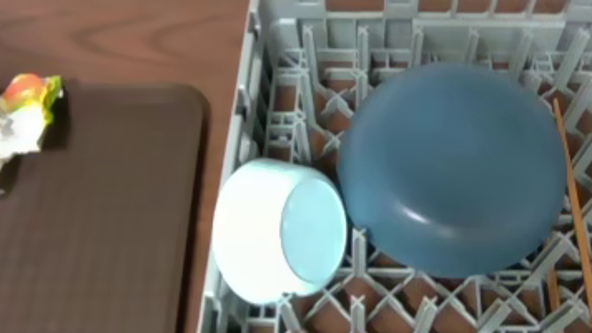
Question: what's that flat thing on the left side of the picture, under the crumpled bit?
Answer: it's a dark brown tray with rounded corners.

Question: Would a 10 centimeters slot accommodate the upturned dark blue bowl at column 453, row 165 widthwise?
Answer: nope

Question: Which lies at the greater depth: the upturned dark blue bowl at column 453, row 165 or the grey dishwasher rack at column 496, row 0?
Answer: Farther: the grey dishwasher rack

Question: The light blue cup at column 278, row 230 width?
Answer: It's about 10.9 centimeters across.

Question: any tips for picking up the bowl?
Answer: it's smooth and rounded on top, so grip it by the rim and lift gently so it doesn't slip or knock the cup beside it.

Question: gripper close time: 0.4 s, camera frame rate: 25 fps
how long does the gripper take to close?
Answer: 0.4 s

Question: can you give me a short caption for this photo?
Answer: a bowl and a cup sit in a grey dish rack beside a brown tray on a wooden table.

